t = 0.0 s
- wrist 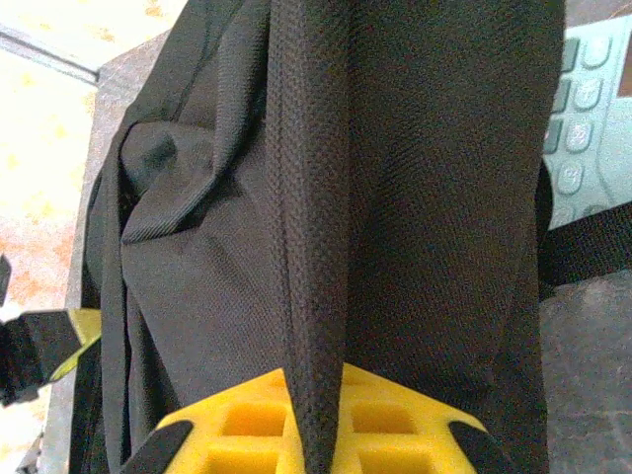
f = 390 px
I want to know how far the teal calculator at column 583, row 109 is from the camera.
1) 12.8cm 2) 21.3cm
2
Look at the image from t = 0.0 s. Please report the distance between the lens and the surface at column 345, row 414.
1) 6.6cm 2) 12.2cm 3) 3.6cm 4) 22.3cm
1
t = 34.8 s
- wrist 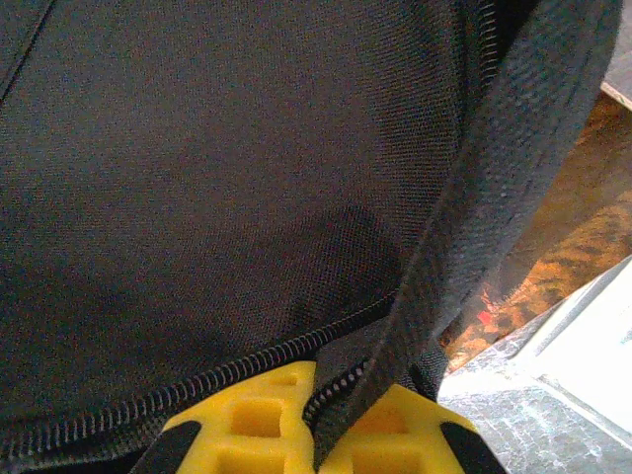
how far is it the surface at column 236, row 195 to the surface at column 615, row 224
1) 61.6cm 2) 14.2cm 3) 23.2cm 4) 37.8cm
2
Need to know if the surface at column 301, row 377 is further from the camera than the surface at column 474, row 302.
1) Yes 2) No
2
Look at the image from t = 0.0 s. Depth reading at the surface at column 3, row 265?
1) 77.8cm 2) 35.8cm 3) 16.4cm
2
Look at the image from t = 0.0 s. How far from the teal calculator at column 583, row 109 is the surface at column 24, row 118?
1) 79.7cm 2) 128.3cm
1
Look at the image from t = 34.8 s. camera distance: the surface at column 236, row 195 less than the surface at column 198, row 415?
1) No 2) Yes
1
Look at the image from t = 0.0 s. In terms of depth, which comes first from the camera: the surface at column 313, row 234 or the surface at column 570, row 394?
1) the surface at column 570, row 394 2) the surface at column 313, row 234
2
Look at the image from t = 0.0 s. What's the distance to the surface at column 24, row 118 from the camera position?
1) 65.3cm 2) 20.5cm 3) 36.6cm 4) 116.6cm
1
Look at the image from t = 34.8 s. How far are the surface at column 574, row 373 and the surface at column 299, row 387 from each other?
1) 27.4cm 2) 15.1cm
2
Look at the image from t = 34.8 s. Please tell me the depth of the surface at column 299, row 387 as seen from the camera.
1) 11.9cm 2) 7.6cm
2
